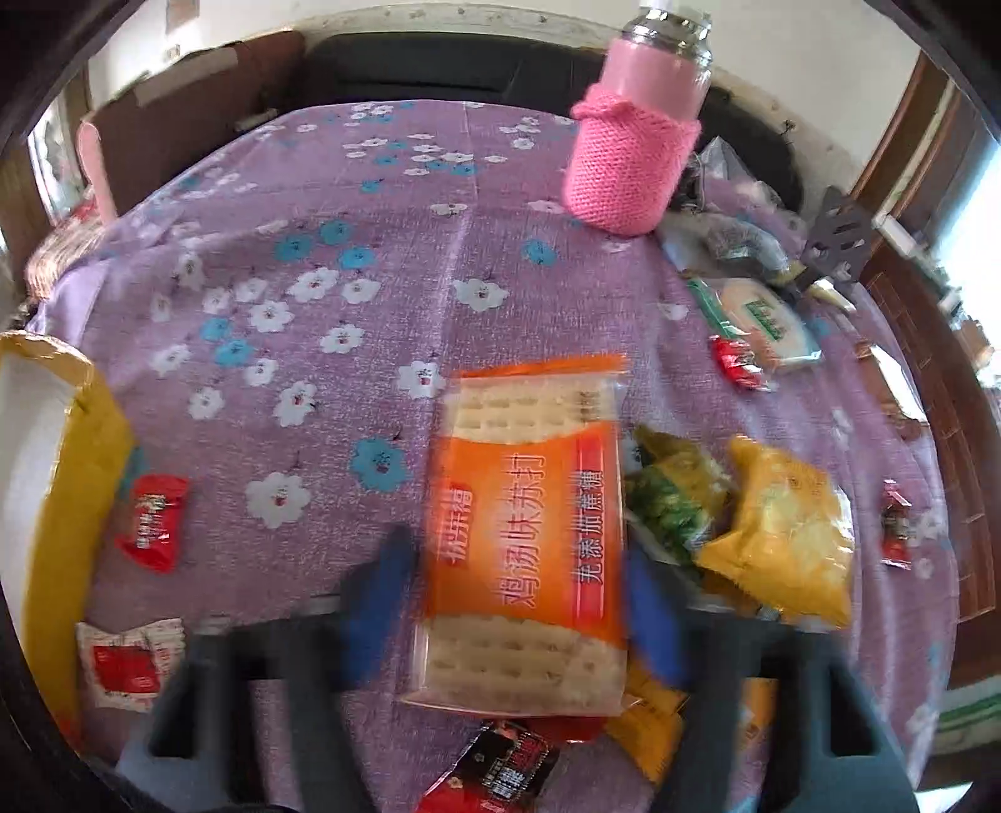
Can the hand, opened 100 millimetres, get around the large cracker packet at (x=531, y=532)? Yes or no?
yes

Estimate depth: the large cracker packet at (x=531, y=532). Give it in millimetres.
~105 millimetres

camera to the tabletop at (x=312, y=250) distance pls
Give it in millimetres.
~177 millimetres

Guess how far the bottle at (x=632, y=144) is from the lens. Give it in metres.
~0.180 metres

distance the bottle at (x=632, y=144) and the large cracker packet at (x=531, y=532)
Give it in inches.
~9.0 inches

